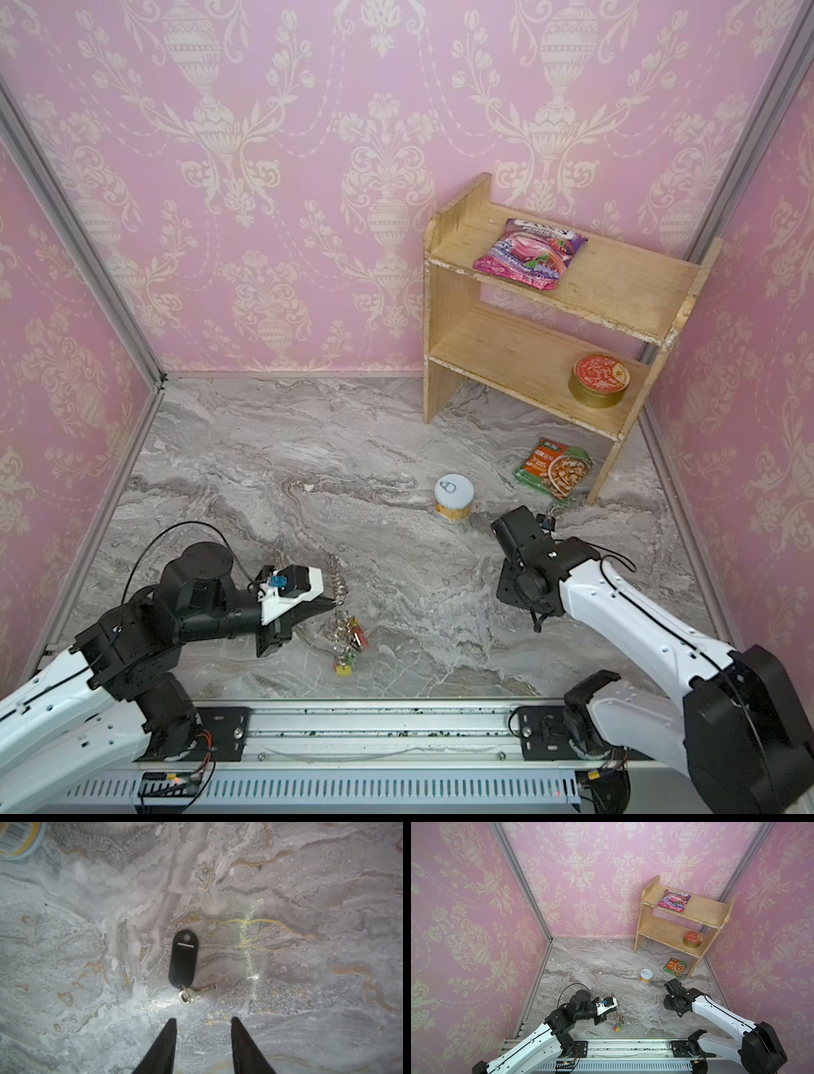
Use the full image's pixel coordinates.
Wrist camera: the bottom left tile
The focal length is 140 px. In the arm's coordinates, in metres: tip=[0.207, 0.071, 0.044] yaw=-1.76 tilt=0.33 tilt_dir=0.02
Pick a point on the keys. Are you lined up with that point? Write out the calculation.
Keys: at (184, 959)
Going straight down, the gripper lands at: (203, 998)
Error right in the picture ≈ -0.017 m
Error up in the picture ≈ 0.034 m
Picture right, in the arm's axes = (cos(yaw), sin(yaw)) = (cos(-1.76), sin(-1.76)) = (-0.188, -0.982)
Picture up, in the arm's axes = (-sin(yaw), cos(yaw)) = (0.982, -0.188)
Move = error right · picture right + error up · picture up = -0.017 · (-0.188, -0.982) + 0.034 · (0.982, -0.188) = (0.037, 0.010) m
New position = tip + move = (0.207, 0.071) + (0.037, 0.010) = (0.244, 0.081) m
Length of the move = √(0.037² + 0.010²) = 0.038 m
Lined up (within 0.02 m)? 0.038 ≥ 0.02, so no
